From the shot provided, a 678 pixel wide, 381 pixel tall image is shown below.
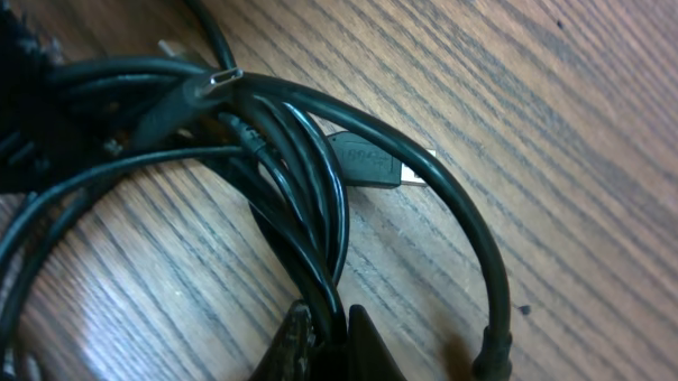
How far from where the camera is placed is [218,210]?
115 millimetres

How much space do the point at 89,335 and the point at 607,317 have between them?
168 mm

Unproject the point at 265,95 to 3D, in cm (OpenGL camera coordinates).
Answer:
(-2.0, 2.6, -10.0)

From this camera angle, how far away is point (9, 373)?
10.3 cm

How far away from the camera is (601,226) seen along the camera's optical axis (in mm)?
129

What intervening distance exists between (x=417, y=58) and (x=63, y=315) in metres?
0.139

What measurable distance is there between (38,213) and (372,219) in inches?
3.77

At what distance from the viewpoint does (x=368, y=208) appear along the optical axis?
0.395ft

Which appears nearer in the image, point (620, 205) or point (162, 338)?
point (162, 338)

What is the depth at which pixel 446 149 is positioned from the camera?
126 mm

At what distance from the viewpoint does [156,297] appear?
4.32 inches

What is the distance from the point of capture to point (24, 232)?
0.101m

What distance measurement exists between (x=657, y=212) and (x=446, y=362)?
0.097 m

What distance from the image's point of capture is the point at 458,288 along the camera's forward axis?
121mm

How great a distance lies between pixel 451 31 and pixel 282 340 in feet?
0.389

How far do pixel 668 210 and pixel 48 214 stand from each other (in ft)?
0.686

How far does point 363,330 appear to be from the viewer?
0.251 feet

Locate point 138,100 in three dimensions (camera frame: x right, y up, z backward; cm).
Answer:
(-5.2, 2.4, -9.5)

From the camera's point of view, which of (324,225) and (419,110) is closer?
(324,225)

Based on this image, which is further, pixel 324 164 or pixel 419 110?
pixel 419 110

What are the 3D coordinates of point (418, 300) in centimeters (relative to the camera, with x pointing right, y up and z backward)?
(2.6, -3.6, -11.9)
